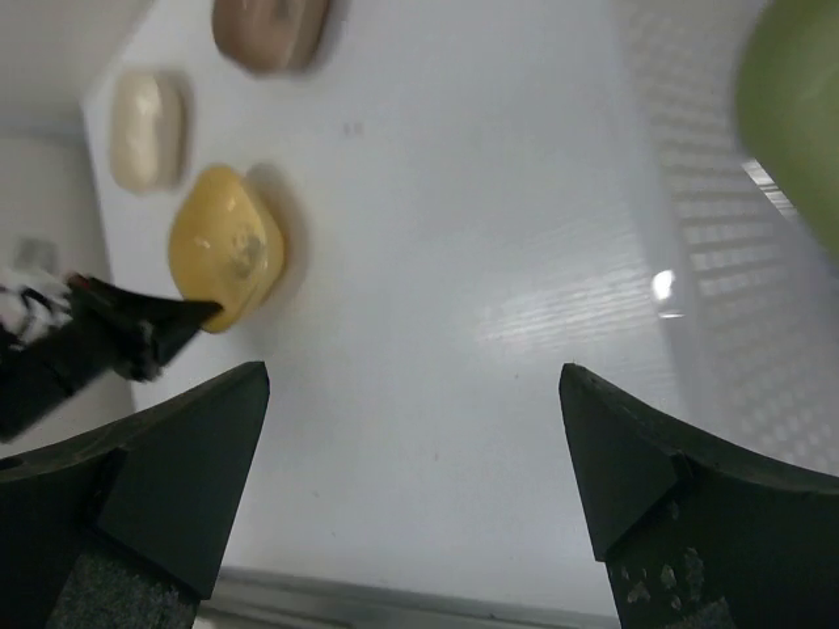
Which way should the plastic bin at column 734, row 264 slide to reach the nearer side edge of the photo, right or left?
Right
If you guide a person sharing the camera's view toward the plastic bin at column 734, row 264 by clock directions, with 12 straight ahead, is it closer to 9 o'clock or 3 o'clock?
3 o'clock
